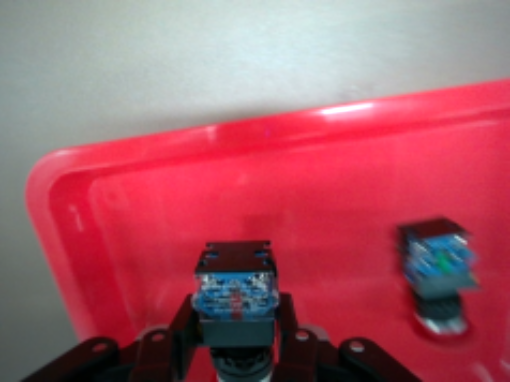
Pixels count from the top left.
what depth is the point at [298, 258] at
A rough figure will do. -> ~8 inches.
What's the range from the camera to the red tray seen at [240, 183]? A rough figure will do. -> ~8 inches.
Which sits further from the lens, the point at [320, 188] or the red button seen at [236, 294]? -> The point at [320, 188].
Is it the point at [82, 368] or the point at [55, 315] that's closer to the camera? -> The point at [82, 368].
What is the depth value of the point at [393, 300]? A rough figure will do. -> ~9 inches.
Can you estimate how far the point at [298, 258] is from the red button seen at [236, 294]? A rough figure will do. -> ~4 inches.
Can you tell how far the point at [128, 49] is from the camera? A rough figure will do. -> ~7 inches.
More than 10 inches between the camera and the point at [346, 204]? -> No.
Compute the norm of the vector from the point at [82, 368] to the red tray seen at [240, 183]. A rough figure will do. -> ~5 inches.
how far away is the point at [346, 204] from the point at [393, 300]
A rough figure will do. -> ~3 inches.
